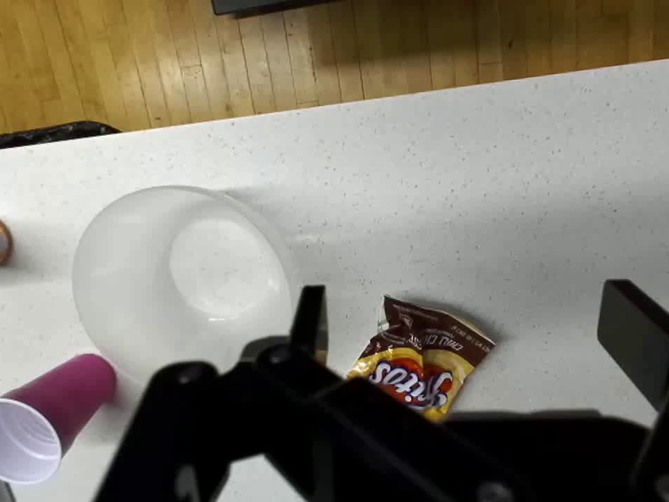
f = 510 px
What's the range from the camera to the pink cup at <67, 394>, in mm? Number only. 522
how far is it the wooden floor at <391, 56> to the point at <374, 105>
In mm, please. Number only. 913
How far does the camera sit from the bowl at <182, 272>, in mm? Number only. 544
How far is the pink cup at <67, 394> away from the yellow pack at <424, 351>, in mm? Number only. 354
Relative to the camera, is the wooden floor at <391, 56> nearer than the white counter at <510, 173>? nope
